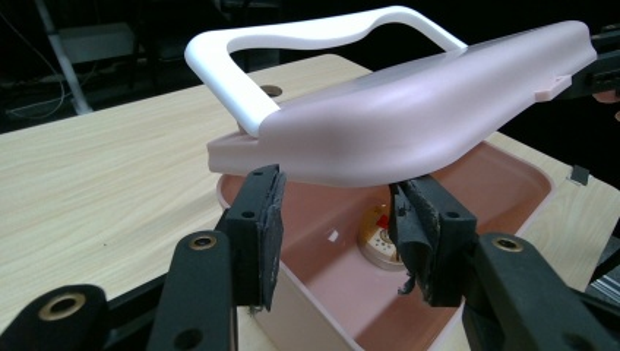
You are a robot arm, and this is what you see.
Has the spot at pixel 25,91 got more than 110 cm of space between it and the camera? Yes.
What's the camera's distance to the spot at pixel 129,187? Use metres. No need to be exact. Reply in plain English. The spot at pixel 129,187 sits 0.37 m from the camera.
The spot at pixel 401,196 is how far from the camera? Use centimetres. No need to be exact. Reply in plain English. The z-distance from the camera to the spot at pixel 401,196 is 9 cm.
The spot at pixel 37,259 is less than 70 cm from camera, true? Yes.
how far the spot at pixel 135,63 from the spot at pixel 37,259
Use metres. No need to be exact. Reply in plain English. The 3D distance between the spot at pixel 135,63 and the spot at pixel 37,259 comes to 1.41 m.
